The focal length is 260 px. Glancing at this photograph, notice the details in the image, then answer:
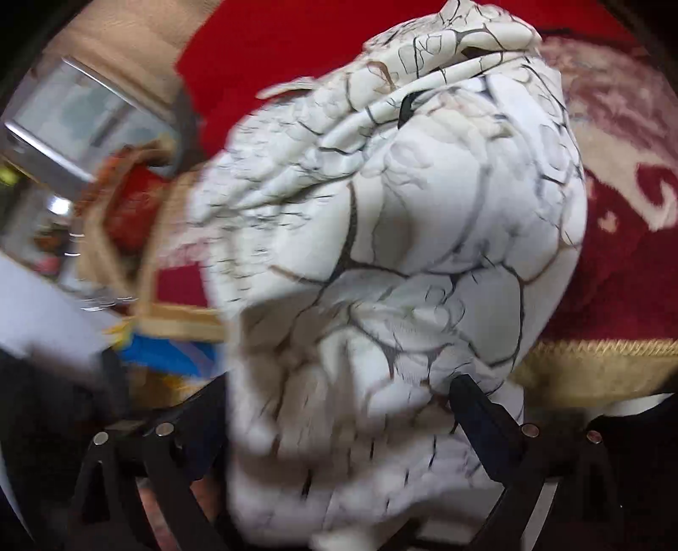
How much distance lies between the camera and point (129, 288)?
64.7 centimetres

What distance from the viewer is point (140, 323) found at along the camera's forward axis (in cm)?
61.6

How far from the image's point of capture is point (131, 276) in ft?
2.229

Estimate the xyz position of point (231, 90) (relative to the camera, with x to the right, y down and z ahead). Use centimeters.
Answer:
(-32.8, -60.5, 52.9)

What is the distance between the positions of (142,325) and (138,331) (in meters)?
0.024

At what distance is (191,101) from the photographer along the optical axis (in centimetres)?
62.3

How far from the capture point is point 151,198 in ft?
2.242

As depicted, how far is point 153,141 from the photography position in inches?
27.74

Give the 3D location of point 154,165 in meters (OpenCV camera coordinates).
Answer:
(-0.740, -0.516, 0.723)

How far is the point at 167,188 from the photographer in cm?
73.0

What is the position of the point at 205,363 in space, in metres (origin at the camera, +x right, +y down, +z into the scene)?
(-0.623, 0.296, 1.031)

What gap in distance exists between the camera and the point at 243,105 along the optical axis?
536mm

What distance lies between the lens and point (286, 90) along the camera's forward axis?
0.275m
